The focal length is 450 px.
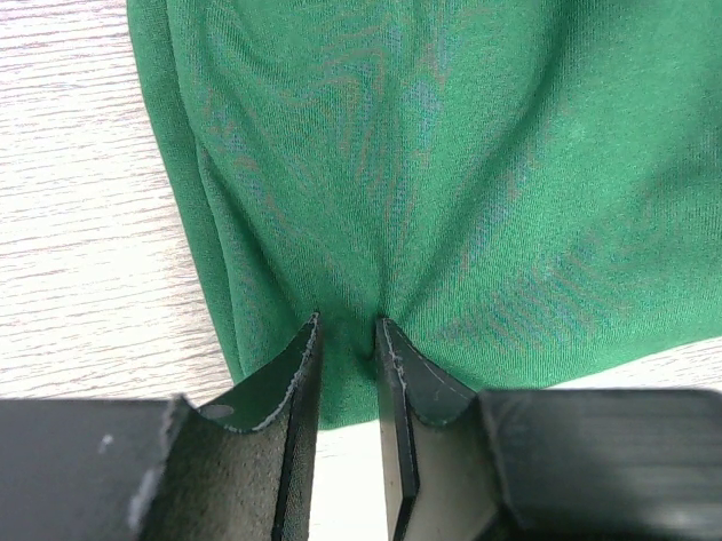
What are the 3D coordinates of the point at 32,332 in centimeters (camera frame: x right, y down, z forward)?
(-10.6, 2.0, 14.4)

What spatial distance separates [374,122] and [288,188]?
0.107 ft

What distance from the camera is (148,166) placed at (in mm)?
136

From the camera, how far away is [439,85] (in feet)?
0.442

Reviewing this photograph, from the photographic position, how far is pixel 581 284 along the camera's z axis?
0.151 metres

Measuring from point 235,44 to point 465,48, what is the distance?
67 millimetres

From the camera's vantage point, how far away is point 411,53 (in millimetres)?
131

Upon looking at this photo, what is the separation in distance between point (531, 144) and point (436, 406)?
0.096 metres

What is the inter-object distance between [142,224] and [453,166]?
0.099m

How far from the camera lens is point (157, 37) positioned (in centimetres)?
12.7

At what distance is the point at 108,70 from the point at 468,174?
4.40 inches

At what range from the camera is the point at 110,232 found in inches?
5.50

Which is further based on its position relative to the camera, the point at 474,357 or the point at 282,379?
the point at 474,357

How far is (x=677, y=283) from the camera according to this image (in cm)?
15.1

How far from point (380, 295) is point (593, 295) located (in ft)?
0.237

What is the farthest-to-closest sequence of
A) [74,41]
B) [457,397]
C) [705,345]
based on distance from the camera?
1. [705,345]
2. [74,41]
3. [457,397]

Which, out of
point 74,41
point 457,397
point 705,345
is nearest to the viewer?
point 457,397

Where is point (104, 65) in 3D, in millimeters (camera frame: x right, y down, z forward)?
(-74, -59, 129)

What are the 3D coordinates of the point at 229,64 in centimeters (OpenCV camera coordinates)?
(-3.7, -5.9, 12.8)

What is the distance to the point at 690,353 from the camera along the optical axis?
0.570 feet

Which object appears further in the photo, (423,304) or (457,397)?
(423,304)

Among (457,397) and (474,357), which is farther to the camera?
(474,357)

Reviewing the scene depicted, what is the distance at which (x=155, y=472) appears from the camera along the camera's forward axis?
0.032 metres
